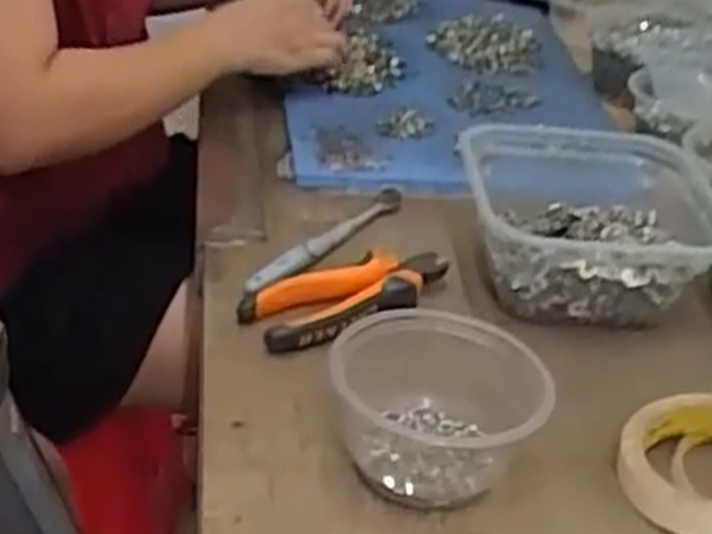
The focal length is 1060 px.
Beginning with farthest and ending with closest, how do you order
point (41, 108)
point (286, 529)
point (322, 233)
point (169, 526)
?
point (169, 526) > point (41, 108) > point (322, 233) > point (286, 529)

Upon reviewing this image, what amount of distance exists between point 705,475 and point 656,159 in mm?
274

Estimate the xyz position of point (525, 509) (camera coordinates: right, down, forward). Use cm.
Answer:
(9.0, 12.8, 55.1)

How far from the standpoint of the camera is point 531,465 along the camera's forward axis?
575 millimetres

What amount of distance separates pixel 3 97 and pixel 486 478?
547mm

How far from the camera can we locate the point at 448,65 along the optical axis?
111.4 centimetres

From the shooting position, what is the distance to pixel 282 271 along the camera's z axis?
702mm

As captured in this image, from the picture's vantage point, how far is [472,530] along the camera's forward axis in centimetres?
53.4

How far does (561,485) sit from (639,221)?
9.73 inches

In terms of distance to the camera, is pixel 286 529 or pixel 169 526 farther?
pixel 169 526

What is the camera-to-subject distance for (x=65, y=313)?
3.330 feet

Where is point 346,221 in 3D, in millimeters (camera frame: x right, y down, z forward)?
(-7, -33, 777)

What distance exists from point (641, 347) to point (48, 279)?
0.572m

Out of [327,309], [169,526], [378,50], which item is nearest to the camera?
[327,309]

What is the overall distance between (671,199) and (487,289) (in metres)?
0.175

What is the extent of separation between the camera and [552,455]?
0.587 meters

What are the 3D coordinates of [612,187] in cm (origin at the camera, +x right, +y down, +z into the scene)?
(19.8, -6.1, 81.3)

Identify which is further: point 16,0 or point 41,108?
point 41,108

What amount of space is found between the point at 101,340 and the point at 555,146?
485mm

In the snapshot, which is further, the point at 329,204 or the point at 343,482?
the point at 329,204

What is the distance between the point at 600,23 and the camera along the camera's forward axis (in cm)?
110.3

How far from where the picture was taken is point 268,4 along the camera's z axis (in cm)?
92.9

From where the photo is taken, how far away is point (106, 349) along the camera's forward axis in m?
1.021
